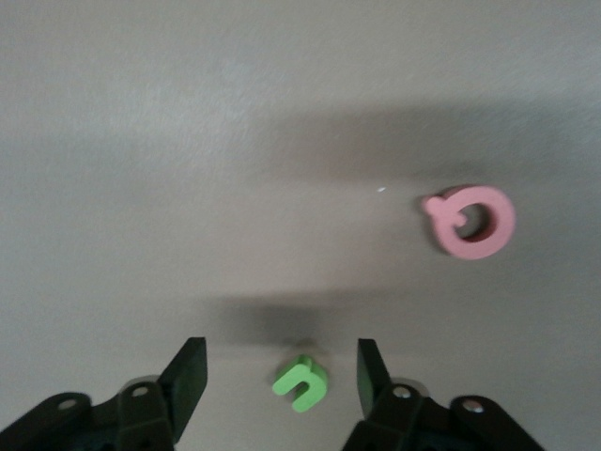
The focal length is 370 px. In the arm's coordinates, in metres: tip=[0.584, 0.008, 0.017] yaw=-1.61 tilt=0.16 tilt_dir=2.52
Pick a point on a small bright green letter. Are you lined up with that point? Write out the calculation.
Small bright green letter: pixel (300, 379)
Going straight down, the gripper lands at: (287, 339)
Error right in the image ~ 0.007 m
Error up in the image ~ -0.019 m
Image right, in the arm's axes = (cos(yaw), sin(yaw)) = (cos(-1.61), sin(-1.61)) = (-0.039, -0.999)
Image up, in the arm's axes = (-sin(yaw), cos(yaw)) = (0.999, -0.039)
Move = error right * image right + error up * image up = 0.007 * (-0.039, -0.999) + (-0.019) * (0.999, -0.039) = (-0.019, -0.006) m
New position = tip + move = (0.584, 0.008) + (-0.019, -0.006) = (0.565, 0.002) m
Length of the move = sqrt((-0.019)**2 + (-0.006)**2) = 0.01992 m
Lined up (within 0.02 m)? 0.01992 < 0.02, so yes
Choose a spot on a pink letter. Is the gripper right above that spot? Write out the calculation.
Pink letter: pixel (471, 221)
Going straight down, the gripper lands at: (287, 339)
Error right in the image ~ 0.086 m
Error up in the image ~ 0.062 m
Image right, in the arm's axes = (cos(yaw), sin(yaw)) = (cos(-1.61), sin(-1.61)) = (-0.039, -0.999)
Image up, in the arm's axes = (-sin(yaw), cos(yaw)) = (0.999, -0.039)
Move = error right * image right + error up * image up = 0.086 * (-0.039, -0.999) + 0.062 * (0.999, -0.039) = (0.059, -0.088) m
New position = tip + move = (0.584, 0.008) + (0.059, -0.088) = (0.643, -0.080) m
Length of the move = sqrt(0.059**2 + (-0.088)**2) = 0.106 m
Lined up (within 0.02 m)? 0.106 >= 0.02, so no
